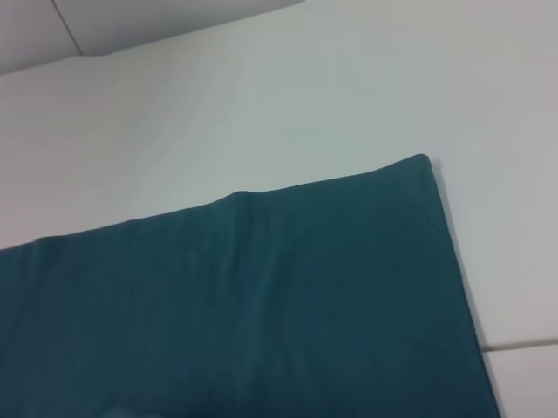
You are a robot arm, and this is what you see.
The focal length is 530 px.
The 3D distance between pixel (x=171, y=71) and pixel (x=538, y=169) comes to 47.4 cm.
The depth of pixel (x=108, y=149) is 58.9 cm.
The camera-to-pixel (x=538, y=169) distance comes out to 39.4 cm.
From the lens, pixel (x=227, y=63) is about 66.9 cm away.
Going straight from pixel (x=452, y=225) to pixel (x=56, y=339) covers 30.3 cm.
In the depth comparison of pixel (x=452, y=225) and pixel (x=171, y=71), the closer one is pixel (x=452, y=225).
